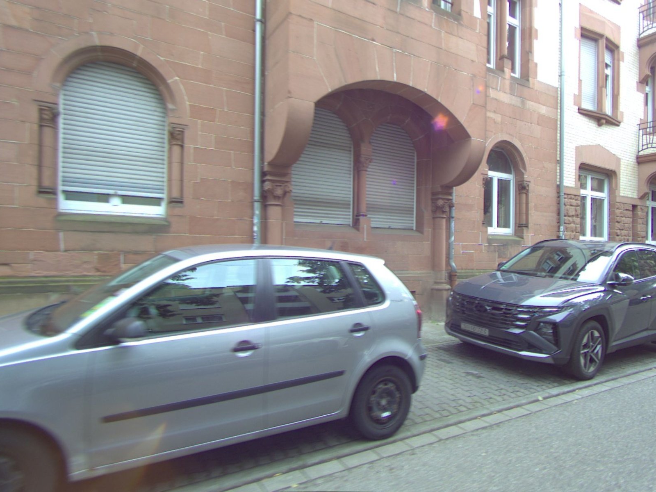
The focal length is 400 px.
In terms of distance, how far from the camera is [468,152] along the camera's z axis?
745 cm

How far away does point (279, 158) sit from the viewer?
6244 mm

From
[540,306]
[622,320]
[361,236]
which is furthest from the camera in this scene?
[361,236]

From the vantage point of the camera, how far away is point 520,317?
480 centimetres

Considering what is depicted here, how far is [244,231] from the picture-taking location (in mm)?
6221

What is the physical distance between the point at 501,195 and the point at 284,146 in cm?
668

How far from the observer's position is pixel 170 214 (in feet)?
18.7

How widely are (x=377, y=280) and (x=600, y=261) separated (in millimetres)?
3768

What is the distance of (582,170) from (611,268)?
776 cm

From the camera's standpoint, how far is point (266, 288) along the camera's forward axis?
2800 millimetres

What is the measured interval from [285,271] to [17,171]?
3459 millimetres

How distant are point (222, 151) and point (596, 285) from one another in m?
5.37

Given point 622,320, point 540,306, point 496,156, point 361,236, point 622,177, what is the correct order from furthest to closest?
point 622,177 > point 496,156 > point 361,236 > point 622,320 > point 540,306

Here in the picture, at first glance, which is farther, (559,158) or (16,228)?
(559,158)

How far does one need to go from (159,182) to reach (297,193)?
7.31 ft

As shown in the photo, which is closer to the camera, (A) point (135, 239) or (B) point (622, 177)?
(A) point (135, 239)

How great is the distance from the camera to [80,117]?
5335mm

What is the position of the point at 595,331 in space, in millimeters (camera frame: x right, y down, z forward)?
(3319, 1017, 5003)

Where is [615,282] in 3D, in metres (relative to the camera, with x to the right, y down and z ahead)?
(3.82, 0.46, 5.37)

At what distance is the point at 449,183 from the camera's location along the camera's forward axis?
8.17 m

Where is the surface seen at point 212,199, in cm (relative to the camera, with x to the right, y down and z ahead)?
(-171, -67, 596)

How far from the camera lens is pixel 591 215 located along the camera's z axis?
1245 centimetres

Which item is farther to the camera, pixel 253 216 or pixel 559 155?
pixel 559 155
